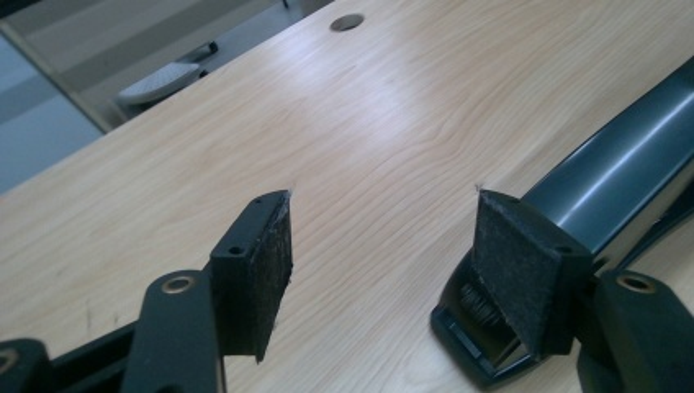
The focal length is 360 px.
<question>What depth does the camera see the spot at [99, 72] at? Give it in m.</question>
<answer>Roughly 1.209 metres.</answer>
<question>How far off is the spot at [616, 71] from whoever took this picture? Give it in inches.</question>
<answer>The depth is 11.7 inches.</answer>
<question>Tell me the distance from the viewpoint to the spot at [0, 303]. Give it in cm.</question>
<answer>It's 31.2 centimetres away.</answer>
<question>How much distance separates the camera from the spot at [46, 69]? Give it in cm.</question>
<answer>Somewhere near 111.0 centimetres.</answer>
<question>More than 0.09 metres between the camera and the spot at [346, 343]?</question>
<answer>yep</answer>
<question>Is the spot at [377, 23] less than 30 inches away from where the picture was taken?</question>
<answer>yep</answer>
